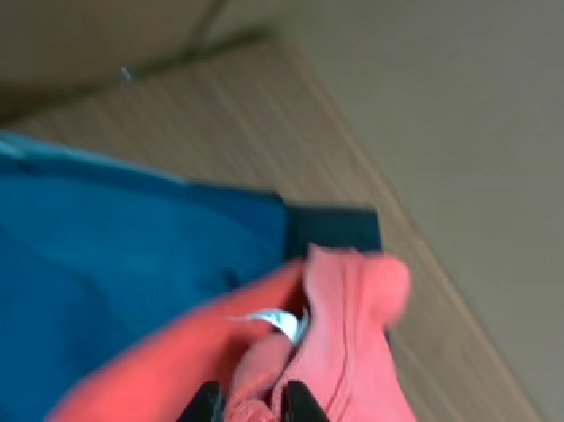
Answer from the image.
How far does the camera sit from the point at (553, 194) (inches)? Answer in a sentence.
The point at (553, 194) lies at roughly 15 inches from the camera.

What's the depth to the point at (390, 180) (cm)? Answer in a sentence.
The point at (390, 180) has a depth from the camera of 48 centimeters.

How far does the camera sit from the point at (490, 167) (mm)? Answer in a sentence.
The point at (490, 167) lies at roughly 412 millimeters from the camera.

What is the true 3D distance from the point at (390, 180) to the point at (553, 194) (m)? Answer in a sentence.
From the point at (390, 180) to the point at (553, 194) it is 0.14 meters.

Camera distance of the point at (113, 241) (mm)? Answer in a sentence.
From where the picture was taken, the point at (113, 241) is about 218 millimeters away.

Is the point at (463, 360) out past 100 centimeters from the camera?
no

